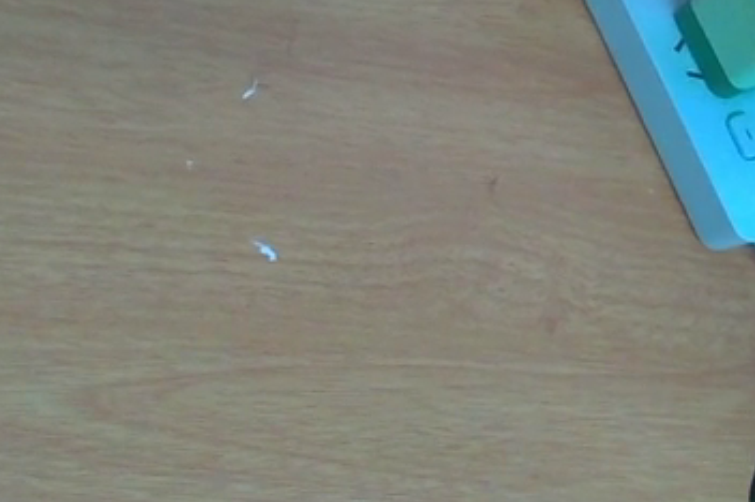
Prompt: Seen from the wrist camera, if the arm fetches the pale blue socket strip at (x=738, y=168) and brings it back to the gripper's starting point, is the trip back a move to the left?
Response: yes

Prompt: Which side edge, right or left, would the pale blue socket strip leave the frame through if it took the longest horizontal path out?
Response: left

